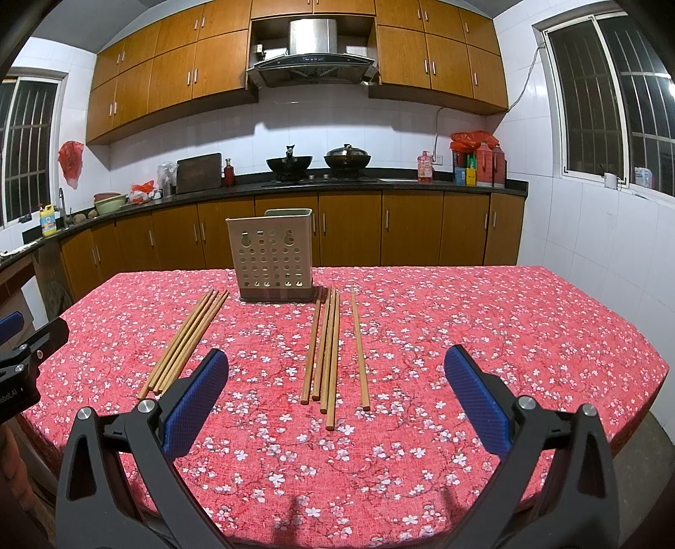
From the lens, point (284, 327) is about 0.36 m away.
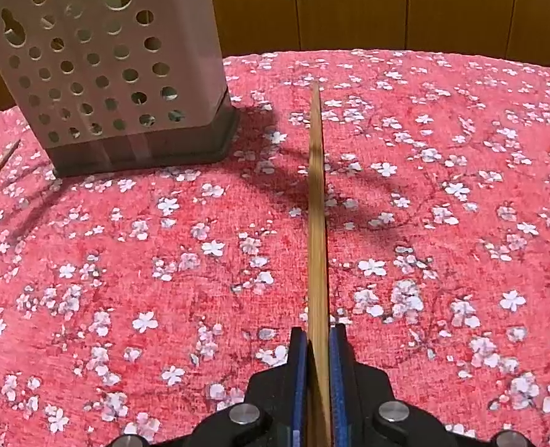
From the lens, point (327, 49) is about 1.25 m away.
